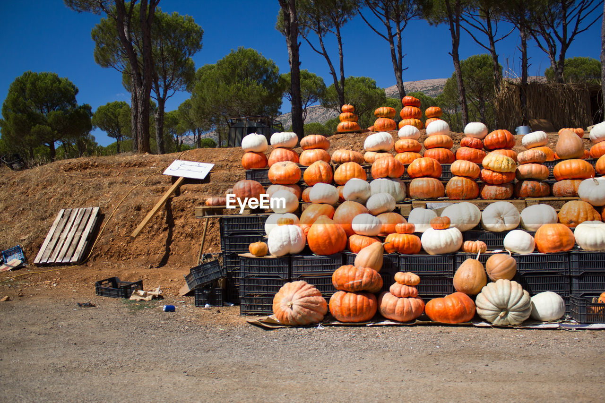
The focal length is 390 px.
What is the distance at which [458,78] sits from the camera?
13047 mm

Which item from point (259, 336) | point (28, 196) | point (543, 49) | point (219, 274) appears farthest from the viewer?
point (543, 49)

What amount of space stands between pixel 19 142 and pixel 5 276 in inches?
651

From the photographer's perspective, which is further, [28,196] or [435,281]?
[28,196]

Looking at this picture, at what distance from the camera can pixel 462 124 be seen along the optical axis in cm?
1459

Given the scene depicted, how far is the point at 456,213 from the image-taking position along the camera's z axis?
16.6 feet

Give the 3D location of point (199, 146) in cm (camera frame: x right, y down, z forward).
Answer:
(-763, -405, 2917)

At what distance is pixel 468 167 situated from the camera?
6.24 m

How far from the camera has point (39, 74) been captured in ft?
66.4

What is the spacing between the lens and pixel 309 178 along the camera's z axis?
6.40 m

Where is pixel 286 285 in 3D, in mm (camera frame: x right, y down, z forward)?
(-184, 979, 4598)

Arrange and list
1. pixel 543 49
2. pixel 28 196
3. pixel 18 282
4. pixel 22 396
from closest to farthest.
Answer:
pixel 22 396, pixel 18 282, pixel 28 196, pixel 543 49

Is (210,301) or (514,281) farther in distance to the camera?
(210,301)

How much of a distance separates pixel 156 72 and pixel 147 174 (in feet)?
38.8

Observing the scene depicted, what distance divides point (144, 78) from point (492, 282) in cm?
1104

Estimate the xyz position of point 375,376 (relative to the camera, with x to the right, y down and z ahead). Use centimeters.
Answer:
(57, 136, 307)

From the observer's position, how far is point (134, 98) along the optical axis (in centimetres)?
1318

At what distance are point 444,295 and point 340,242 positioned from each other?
1.36 metres

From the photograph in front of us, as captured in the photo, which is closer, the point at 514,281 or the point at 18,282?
the point at 514,281

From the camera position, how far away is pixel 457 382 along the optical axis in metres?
2.90

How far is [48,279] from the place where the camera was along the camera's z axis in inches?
274

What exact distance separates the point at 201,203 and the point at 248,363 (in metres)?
5.19

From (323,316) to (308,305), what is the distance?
0.30 meters
